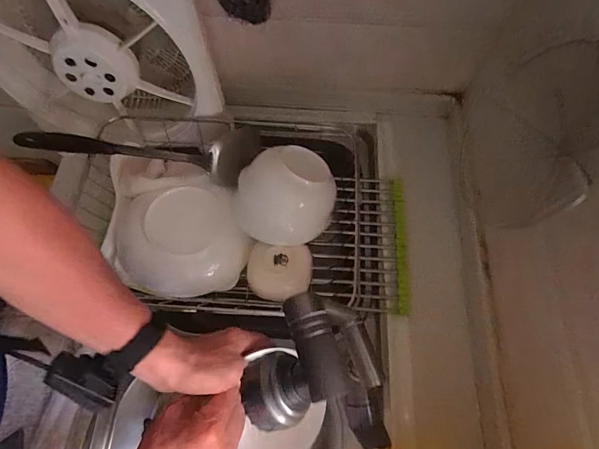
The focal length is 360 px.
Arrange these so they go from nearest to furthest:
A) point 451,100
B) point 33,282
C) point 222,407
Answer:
1. point 33,282
2. point 222,407
3. point 451,100

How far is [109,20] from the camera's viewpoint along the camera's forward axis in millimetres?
499

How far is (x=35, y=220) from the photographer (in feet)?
1.002

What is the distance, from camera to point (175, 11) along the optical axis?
1.356 feet

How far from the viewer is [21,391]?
1.579ft

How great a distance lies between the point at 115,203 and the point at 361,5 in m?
0.462

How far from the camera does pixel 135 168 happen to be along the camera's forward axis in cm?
54.6

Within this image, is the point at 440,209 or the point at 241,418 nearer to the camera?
the point at 241,418

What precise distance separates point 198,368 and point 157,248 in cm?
18.8

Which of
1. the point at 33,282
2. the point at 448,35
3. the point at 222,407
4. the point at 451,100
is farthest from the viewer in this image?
the point at 451,100

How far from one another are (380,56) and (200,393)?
1.908 ft

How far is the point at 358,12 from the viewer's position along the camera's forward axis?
0.522 meters

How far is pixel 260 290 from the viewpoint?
0.517 metres

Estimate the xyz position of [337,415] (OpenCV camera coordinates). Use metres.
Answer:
(0.052, 0.257, 0.492)

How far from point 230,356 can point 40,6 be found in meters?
0.537

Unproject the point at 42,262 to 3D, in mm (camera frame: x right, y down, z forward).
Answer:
(-218, 32, 306)

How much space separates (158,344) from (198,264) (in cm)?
16.0

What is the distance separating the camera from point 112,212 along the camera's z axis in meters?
0.556

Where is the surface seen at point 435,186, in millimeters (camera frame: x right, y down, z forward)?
(263, -74, 700)

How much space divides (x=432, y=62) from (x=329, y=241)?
37.4 centimetres

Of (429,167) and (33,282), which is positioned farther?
(429,167)

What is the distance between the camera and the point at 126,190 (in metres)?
0.549

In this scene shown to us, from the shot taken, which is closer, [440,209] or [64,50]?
[64,50]
